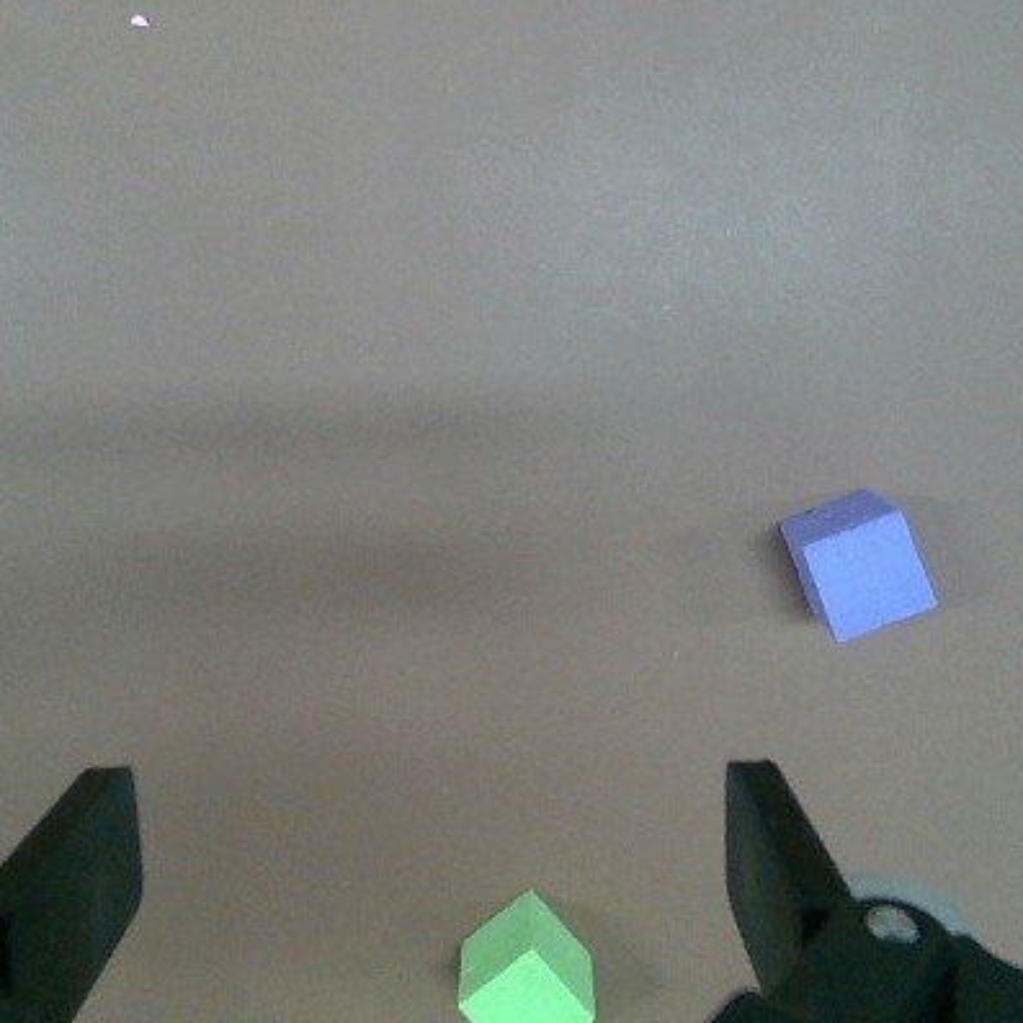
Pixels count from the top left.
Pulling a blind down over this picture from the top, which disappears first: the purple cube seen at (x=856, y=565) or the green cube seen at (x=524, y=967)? The purple cube
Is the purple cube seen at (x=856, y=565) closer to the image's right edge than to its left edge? Yes
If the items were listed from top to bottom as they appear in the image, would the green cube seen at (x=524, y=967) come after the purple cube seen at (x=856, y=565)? Yes
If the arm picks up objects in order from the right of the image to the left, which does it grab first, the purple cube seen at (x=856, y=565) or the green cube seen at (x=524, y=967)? The purple cube
